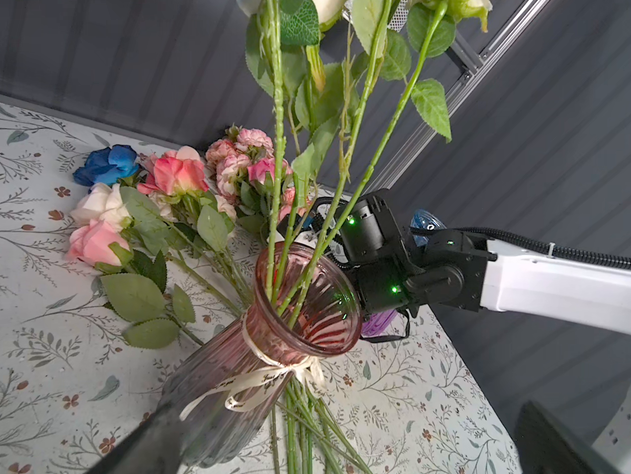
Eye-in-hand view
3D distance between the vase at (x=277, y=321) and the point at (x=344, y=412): 32.1 centimeters.
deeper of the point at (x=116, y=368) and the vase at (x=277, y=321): The point at (x=116, y=368).
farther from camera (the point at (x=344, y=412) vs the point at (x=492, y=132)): The point at (x=492, y=132).
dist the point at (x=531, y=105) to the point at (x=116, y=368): 89.9 centimeters.
